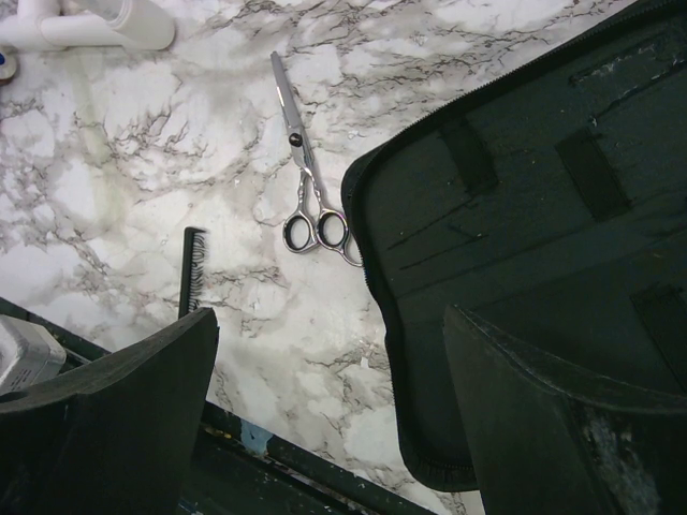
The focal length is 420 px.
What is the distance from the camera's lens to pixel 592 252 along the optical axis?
20.3cm

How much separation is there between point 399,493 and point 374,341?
9.3 cm

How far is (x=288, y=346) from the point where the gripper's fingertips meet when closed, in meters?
0.156

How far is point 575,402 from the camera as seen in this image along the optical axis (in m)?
0.064

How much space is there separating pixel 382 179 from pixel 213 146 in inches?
6.27

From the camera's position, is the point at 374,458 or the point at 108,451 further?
the point at 374,458

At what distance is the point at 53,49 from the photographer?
433 millimetres

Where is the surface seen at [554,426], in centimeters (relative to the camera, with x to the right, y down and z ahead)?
(3.5, 2.8, 7.1)

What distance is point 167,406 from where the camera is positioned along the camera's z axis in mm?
107

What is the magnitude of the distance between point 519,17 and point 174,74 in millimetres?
274

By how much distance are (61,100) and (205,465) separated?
0.396 metres

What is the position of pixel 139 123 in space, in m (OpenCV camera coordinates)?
(-0.187, -0.123, 0.378)

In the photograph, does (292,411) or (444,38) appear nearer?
(444,38)

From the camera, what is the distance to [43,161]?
1.492 feet

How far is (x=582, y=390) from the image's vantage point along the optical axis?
0.234ft

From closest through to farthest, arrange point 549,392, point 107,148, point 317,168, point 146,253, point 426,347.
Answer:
point 549,392
point 426,347
point 317,168
point 146,253
point 107,148

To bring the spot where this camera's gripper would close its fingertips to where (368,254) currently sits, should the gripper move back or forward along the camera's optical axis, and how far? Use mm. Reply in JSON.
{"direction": "forward", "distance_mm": 104}

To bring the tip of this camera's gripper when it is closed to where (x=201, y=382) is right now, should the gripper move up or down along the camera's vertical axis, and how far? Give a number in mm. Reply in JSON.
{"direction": "down", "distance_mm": 19}

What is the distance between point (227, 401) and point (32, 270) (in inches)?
12.10

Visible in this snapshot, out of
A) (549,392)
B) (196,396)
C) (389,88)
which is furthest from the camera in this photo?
(389,88)

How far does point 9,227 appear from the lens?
48.8 centimetres

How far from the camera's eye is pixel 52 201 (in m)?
0.444

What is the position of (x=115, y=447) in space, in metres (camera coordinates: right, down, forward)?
(-0.046, 0.037, 0.083)

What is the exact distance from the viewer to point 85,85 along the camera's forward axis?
41.9 centimetres

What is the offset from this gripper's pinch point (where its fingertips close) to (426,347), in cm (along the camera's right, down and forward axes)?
(5.1, 2.9, 8.8)

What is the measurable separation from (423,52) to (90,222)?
13.75 inches

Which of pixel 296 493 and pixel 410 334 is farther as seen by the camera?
pixel 296 493
